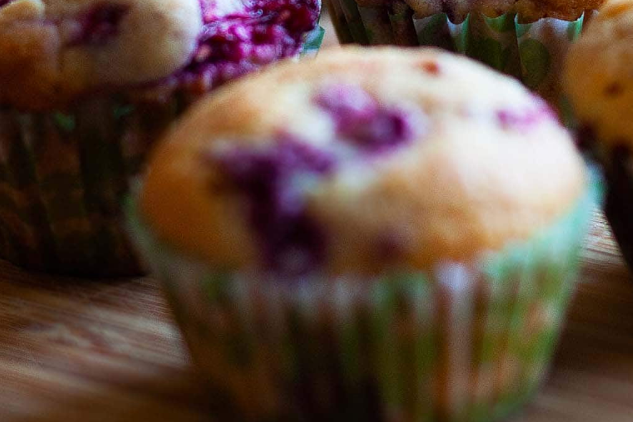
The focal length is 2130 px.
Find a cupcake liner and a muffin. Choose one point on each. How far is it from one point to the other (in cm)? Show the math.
Cupcake liner: at (373, 344), depth ≈ 32.6 cm
Muffin: at (368, 247), depth ≈ 32.0 cm
Difference in the image plane ≈ 1.6 cm
Depth difference = 32.6 - 32.0 = 0.6 cm
Total distance = √(difference in the image plane² + depth difference²) = √(1.6² + 0.6²) = 1.7 cm
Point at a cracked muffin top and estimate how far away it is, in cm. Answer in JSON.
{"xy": [359, 166], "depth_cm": 32.6}
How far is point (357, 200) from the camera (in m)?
0.321
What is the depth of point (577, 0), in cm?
41.7
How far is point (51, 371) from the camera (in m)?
0.365
